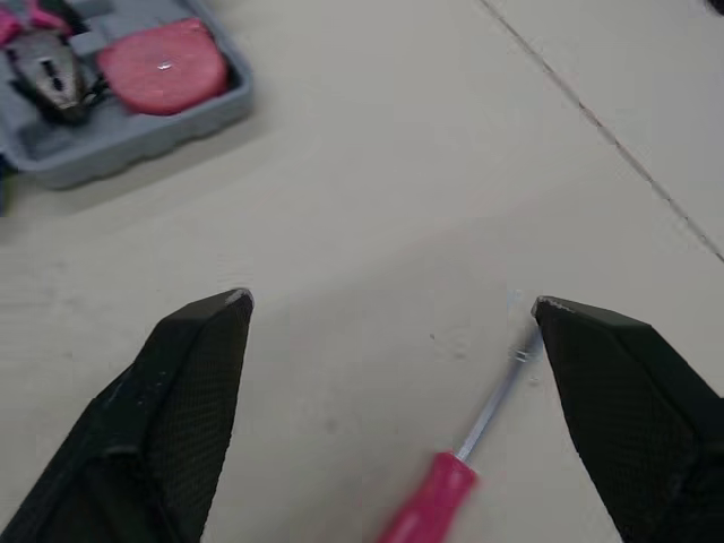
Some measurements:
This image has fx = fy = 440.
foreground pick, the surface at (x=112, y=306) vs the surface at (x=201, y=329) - the surface at (x=201, y=329)
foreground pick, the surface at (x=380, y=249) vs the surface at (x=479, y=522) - the surface at (x=479, y=522)
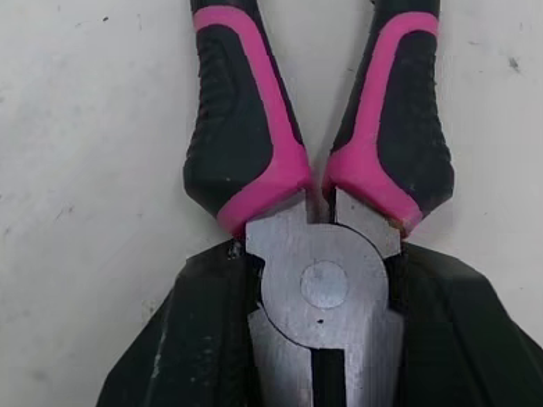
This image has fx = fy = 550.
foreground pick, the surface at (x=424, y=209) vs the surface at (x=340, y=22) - the surface at (x=424, y=209)
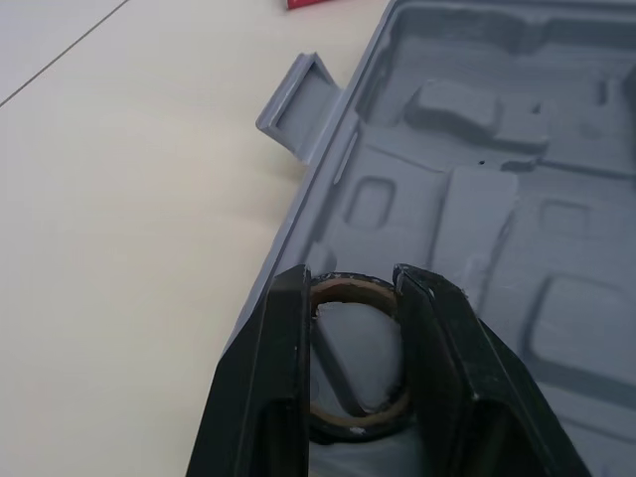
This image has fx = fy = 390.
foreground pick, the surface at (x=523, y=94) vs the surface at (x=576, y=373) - the surface at (x=576, y=373)
